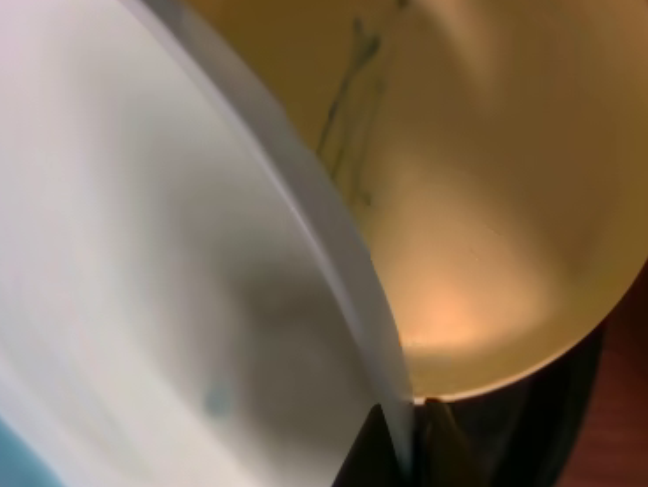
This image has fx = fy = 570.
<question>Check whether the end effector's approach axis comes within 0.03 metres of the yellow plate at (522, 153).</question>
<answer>no</answer>
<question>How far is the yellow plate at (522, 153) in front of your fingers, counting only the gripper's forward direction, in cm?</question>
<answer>13.0 centimetres</answer>
